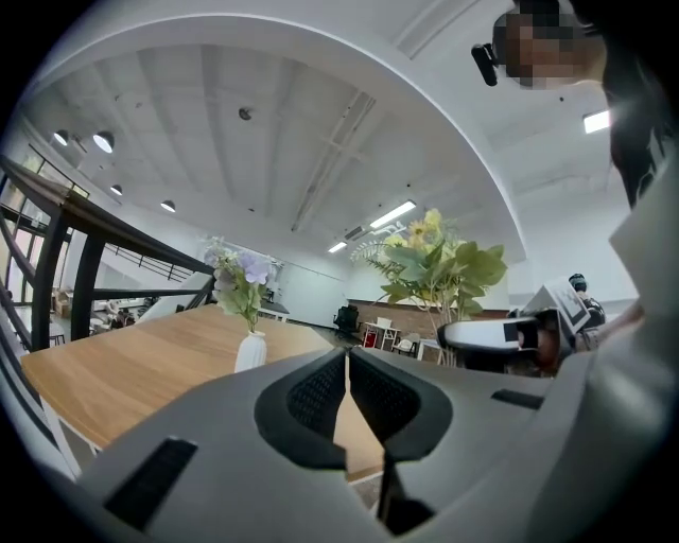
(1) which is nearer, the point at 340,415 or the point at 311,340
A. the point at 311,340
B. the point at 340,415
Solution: B
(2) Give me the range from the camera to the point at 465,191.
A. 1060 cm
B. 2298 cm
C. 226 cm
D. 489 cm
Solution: C
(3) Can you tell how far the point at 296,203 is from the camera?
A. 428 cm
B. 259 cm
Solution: A
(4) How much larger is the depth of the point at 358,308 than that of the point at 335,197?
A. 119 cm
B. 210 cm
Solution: B
